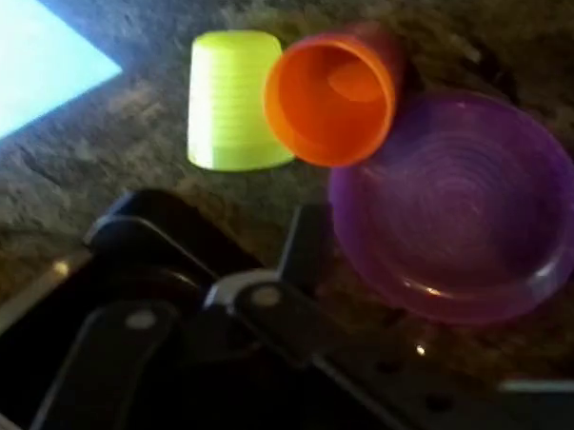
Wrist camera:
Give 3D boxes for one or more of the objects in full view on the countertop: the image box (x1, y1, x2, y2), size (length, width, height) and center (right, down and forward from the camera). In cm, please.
orange cup: [264, 22, 405, 167], [8.0, 7.8, 8.6], [3.9, -8.9, 45.2] cm

